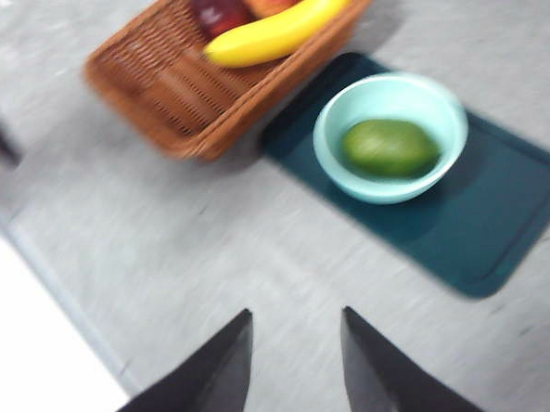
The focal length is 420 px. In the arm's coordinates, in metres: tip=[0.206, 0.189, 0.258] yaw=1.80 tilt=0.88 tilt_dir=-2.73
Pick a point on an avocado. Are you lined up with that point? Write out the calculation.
Avocado: pixel (390, 148)
Where the gripper would land if lowered straight down: (354, 400)
Gap right in the image ≈ 0.044 m
Gap up in the image ≈ 0.190 m
Image right, in the arm's axes = (cos(yaw), sin(yaw)) = (cos(1.80), sin(1.80)) = (-0.227, 0.974)
Image up, in the arm's axes = (-sin(yaw), cos(yaw)) = (-0.974, -0.227)
Move = gap right × image right + gap up × image up = 0.044 × (-0.227, 0.974) + 0.190 × (-0.974, -0.227) = (-0.195, 0.000) m
Target = tip + move = (0.206, 0.189) + (-0.195, 0.000) = (0.011, 0.189) m
Distance to move = √((-0.195)² + 0.000²) = 0.195 m
Lined up (within 0.02 m)? 0.195 ≥ 0.02, so no
